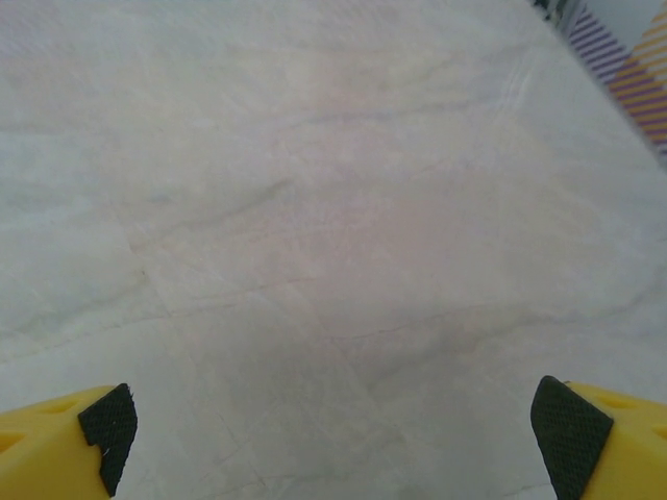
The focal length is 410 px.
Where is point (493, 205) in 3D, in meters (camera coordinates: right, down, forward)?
(0.096, -0.027, 0.237)

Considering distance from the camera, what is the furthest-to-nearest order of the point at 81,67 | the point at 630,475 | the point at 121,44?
the point at 121,44 → the point at 81,67 → the point at 630,475

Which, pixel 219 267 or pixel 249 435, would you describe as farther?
pixel 219 267

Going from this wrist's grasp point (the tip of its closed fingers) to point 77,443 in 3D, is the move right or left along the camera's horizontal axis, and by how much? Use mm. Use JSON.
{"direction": "left", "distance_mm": 47}

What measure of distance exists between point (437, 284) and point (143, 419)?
145 millimetres

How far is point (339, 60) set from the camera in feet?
1.052

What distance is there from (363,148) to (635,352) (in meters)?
0.180

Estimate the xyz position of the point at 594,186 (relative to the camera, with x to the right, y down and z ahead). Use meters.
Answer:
(0.163, -0.040, 0.249)

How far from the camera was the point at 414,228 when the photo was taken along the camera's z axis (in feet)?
0.739

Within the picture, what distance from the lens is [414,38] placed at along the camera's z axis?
1.131 feet

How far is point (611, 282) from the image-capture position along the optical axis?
8.23 inches

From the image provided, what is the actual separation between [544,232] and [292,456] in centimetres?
17.6

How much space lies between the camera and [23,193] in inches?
9.12

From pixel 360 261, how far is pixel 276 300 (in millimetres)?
47

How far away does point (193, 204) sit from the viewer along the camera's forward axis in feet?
0.756

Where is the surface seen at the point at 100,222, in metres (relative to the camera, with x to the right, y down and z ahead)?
(-0.124, -0.016, 0.221)

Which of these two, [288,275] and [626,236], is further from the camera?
[626,236]

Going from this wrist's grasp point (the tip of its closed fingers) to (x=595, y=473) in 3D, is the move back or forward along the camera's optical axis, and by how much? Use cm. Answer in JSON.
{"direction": "back", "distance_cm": 2.0}

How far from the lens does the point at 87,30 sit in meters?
0.336

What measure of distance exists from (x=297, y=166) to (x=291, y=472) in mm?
167

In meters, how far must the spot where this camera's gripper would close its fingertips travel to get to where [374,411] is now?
0.084

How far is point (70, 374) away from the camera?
0.173 m

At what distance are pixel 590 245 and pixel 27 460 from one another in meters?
0.251

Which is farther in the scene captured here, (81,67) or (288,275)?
(81,67)

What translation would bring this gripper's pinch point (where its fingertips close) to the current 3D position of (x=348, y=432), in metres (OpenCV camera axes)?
(0.006, 0.038, 0.071)

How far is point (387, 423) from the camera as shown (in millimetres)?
166

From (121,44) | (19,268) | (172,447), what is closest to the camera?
(172,447)
